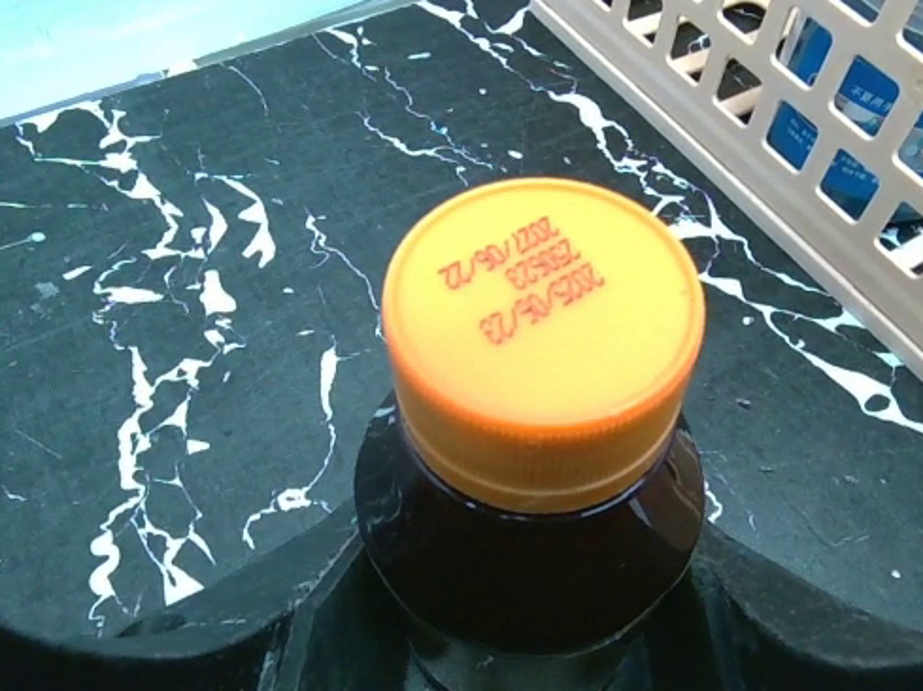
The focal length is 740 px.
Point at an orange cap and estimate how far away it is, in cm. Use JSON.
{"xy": [544, 301], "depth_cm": 7.0}
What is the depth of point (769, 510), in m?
0.164
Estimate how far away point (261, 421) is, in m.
0.165
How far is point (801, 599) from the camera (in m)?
0.088
